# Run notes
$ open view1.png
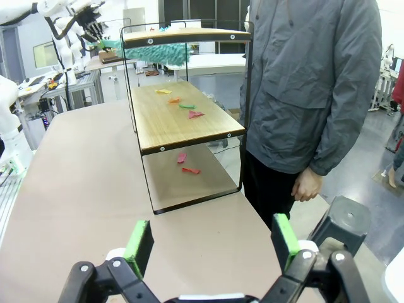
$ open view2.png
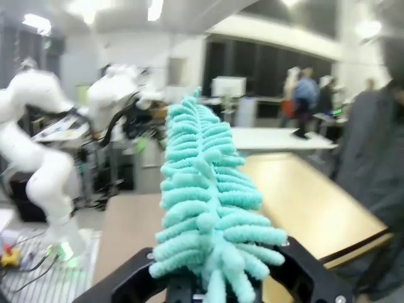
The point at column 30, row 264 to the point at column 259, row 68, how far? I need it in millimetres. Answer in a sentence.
A straight line from the point at column 30, row 264 to the point at column 259, row 68 would be 6940 mm long.
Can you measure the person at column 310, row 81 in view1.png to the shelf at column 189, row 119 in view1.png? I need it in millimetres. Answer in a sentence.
The 3D distance between the person at column 310, row 81 in view1.png and the shelf at column 189, row 119 in view1.png comes to 300 mm.
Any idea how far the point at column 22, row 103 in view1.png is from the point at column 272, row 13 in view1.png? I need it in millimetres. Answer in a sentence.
A string stretched from the point at column 22, row 103 in view1.png to the point at column 272, row 13 in view1.png would measure 2542 mm.
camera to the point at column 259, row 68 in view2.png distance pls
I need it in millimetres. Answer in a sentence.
The point at column 259, row 68 in view2.png has a depth from the camera of 6373 mm.
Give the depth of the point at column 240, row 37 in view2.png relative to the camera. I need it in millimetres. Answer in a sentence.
In camera coordinates, the point at column 240, row 37 in view2.png has a depth of 5908 mm.
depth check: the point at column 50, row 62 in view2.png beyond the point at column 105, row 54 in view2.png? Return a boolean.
False
